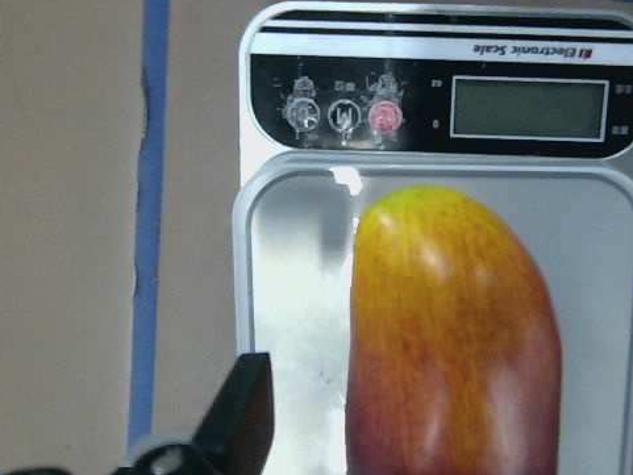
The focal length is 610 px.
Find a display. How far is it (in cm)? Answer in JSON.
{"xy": [528, 107], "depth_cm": 22.3}
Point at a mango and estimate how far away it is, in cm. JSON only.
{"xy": [450, 342], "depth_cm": 16.1}
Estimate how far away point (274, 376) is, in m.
0.238
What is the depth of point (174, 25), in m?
0.248
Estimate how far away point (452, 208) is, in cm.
18.3
